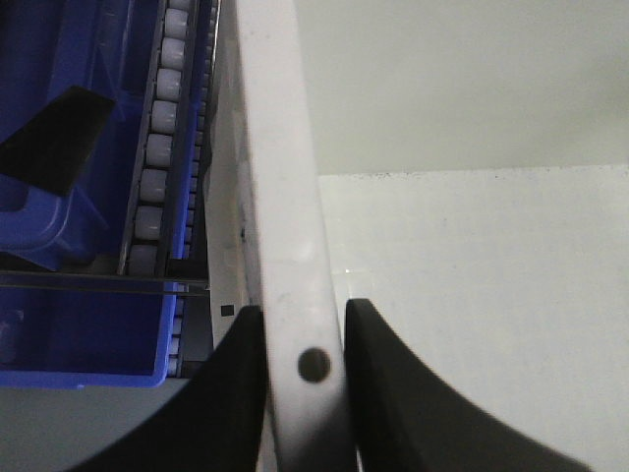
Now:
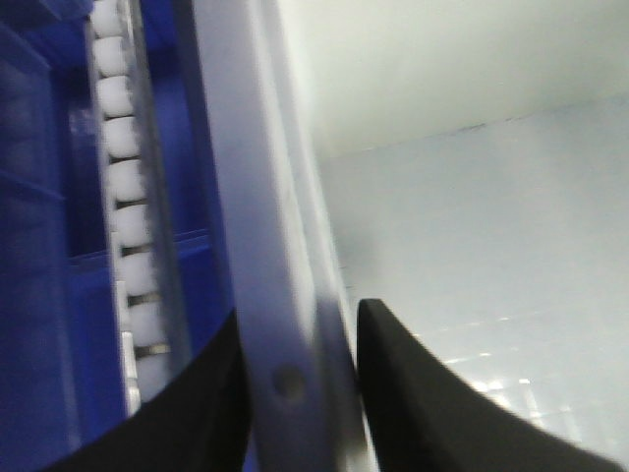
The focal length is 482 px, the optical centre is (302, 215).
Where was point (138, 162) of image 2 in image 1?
[184, 15]
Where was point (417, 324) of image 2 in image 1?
[372, 186]
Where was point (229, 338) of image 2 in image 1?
on the gripper
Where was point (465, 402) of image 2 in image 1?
on the gripper
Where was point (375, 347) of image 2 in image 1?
on the gripper
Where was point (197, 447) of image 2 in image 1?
on the gripper
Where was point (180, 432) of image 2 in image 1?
on the gripper
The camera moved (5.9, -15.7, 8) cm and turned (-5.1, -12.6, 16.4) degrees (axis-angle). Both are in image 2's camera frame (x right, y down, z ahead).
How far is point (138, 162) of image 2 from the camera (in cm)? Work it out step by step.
Match in image 1: (184, 15)
Lens distortion: small
With the camera's turn undone = (184, 15) rotated by (5.1, 12.6, -16.4) degrees = (232, 0)
Disparity in y = 0 − 162 = -162 px
Pixels from centre = 0 − 215 = -215 px
Depth = (focal length × move down − pixels from centre × move ahead) / disparity = (482 × (-15.7) − (-215) × 8) / (-162) = (-7567.4 − (-1720)) / (-162) = -5847.4 / (-162) = 36.1 cm
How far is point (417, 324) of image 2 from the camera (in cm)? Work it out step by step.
Match in image 1: (372, 186)
Lens distortion: small
With the camera's turn undone = (372, 186) rotated by (5.1, 12.6, -16.4) degrees = (467, 104)
Disparity in y = 104 − 324 = -220 px
Pixels from centre = 104 − 215 = -111 px
Depth = (focal length × move down − pixels from centre × move ahead) / disparity = (482 × (-15.7) − (-111) × 8) / (-220) = (-7567.4 − (-888)) / (-220) = -6679.4 / (-220) = 30.4 cm
